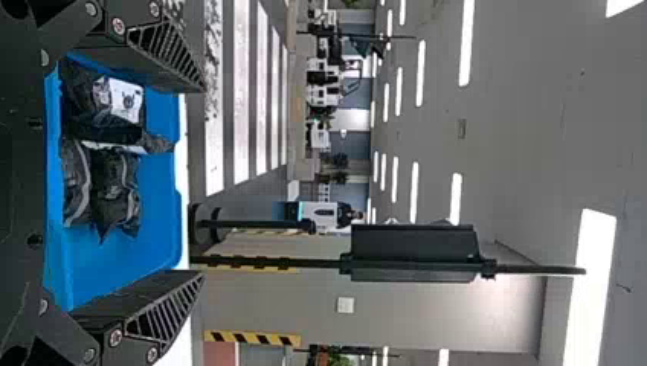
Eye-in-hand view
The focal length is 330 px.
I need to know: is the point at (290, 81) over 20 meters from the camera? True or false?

false

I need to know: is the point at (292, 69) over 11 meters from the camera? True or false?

false

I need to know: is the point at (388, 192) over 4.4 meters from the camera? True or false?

true

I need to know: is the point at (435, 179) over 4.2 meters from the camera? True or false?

true

